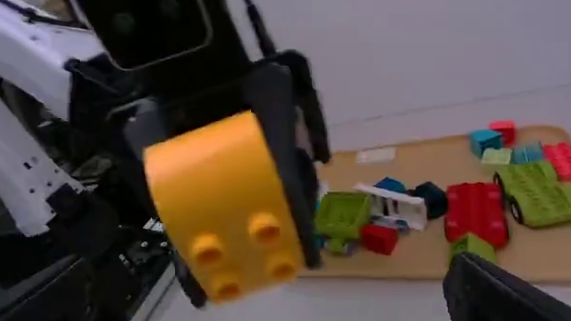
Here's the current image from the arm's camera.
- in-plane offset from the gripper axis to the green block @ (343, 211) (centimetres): right by 10, down by 23
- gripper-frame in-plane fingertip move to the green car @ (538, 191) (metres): right by 0.30, down by 0.16
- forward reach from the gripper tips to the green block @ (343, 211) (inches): 13
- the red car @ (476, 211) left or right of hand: right
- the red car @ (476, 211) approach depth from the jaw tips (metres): 0.27
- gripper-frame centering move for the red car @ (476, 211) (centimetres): right by 23, down by 18
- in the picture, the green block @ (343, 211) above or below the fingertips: above
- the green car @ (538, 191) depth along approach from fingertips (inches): 11
